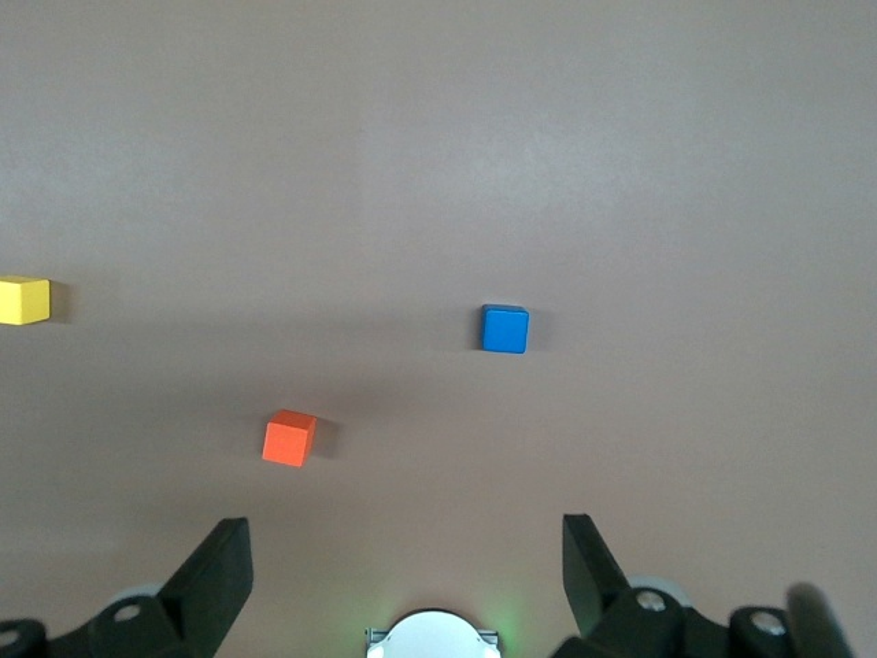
Tell me the width of the blue cube at <504, 331> in the real world. Roughly is fine. Don't use digits.
Answer: Five centimetres
Report the depth value at the orange-red cube at <289, 437>. Roughly is fine. Don't use digits.
Answer: Sixty-four centimetres
What's the distance to the blue cube at <504, 331> from the camera position? Roughly is fine. Don't use digits.
Answer: Sixty-one centimetres
